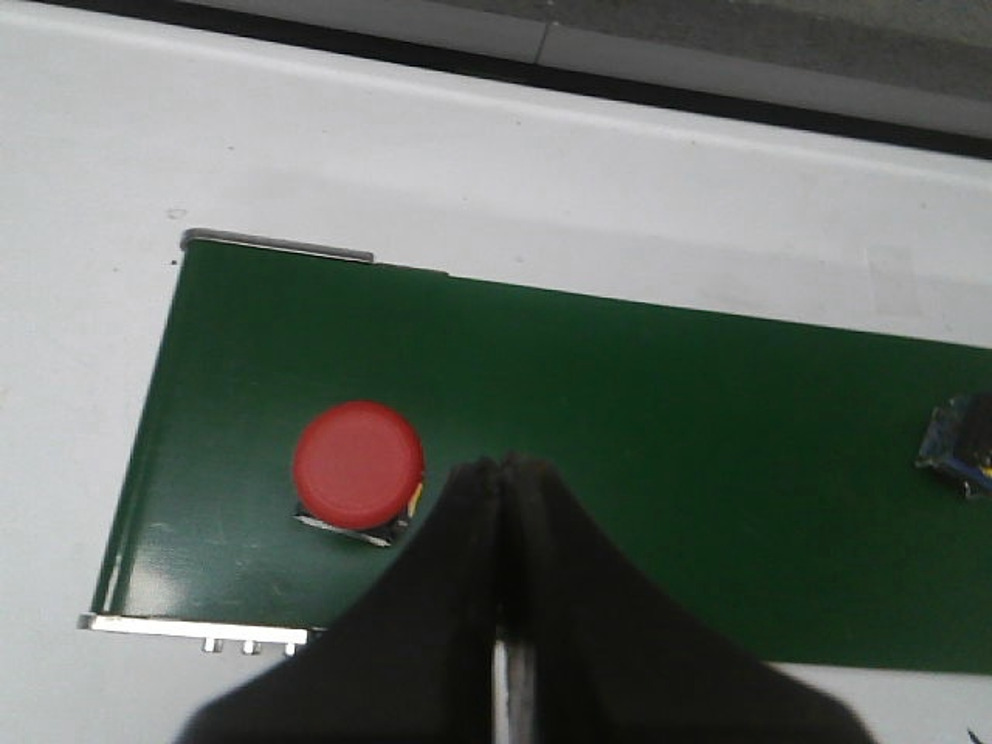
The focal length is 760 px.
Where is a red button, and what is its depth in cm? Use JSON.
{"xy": [360, 453], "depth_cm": 25.3}
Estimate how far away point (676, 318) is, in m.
0.344
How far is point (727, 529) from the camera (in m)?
0.315
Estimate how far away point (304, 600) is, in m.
0.279
